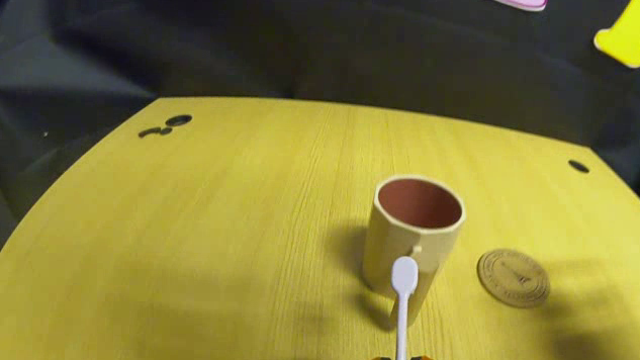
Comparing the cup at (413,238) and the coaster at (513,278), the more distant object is the coaster.
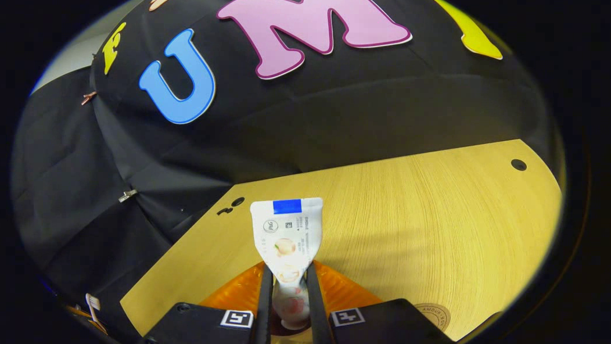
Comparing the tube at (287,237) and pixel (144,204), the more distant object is pixel (144,204).
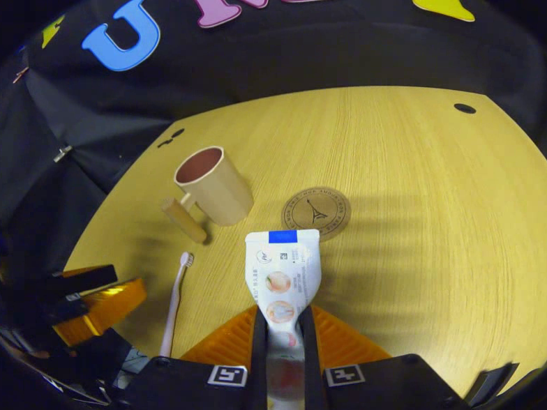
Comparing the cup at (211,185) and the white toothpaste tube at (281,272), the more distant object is the cup.
